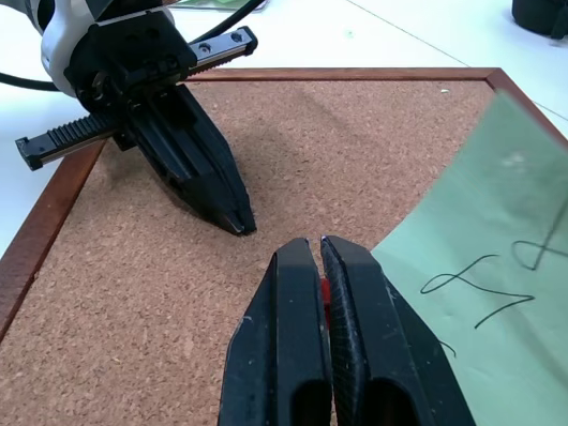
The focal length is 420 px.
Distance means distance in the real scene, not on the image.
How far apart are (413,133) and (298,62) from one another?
0.15 meters

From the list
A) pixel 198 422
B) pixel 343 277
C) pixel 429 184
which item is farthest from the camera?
pixel 429 184

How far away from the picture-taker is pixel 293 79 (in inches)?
12.28

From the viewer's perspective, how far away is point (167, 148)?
189 millimetres

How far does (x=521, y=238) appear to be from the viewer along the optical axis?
0.20m

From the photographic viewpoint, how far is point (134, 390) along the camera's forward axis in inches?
5.54

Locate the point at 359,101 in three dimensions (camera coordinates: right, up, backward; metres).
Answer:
(0.052, 0.077, -0.291)

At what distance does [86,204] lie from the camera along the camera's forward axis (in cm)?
21.0

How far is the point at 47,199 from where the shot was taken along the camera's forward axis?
0.691 ft

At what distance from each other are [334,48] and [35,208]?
0.950ft

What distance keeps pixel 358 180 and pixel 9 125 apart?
0.794 ft

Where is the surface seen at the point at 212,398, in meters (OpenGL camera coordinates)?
(-0.024, -0.062, -0.140)

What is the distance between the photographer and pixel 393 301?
0.242 feet

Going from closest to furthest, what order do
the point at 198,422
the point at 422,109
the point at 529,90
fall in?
1. the point at 198,422
2. the point at 422,109
3. the point at 529,90

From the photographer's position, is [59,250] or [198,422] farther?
[59,250]

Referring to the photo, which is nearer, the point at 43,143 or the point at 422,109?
the point at 43,143

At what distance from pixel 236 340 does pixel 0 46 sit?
1.477 feet

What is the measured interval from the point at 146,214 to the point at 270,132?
0.10 metres

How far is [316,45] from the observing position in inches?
15.50

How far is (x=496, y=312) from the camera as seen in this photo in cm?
15.6

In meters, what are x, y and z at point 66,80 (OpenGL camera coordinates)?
(-0.108, 0.066, -0.207)

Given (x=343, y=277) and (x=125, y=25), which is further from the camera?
(x=125, y=25)
